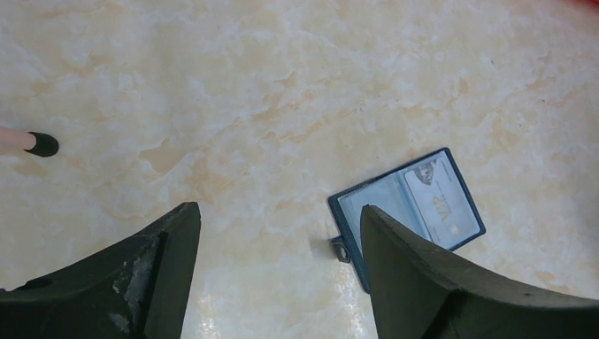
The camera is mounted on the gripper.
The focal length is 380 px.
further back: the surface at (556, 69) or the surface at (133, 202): surface at (556, 69)
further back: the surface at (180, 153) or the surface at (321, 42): surface at (321, 42)
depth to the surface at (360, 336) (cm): 38
